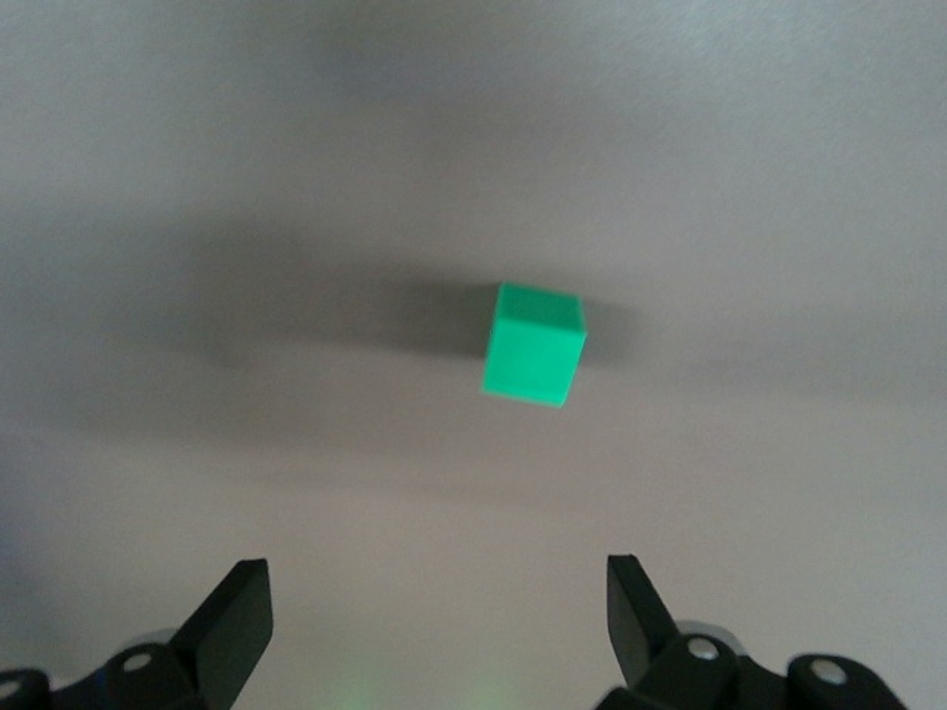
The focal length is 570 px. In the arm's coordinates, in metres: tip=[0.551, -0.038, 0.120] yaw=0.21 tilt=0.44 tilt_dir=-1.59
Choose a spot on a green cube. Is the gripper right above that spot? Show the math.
Green cube: at (533, 345)
Going straight down, the gripper lands at: (477, 352)
Error right in the image: about 0.025 m
Error up in the image: about 0.021 m
Image right, in the arm's axes = (cos(yaw), sin(yaw)) = (cos(0.21), sin(0.21)) = (0.978, 0.208)
Image up, in the arm's axes = (-sin(yaw), cos(yaw)) = (-0.208, 0.978)
Move = error right * image right + error up * image up = 0.025 * (0.978, 0.208) + 0.021 * (-0.208, 0.978) = (0.020, 0.026) m
Target = tip + move = (0.551, -0.038) + (0.020, 0.026) = (0.571, -0.012) m
Distance to move = sqrt(0.020^2 + 0.026^2) = 0.033 m
Lined up (within 0.02 m)? 0.033 >= 0.02, so no
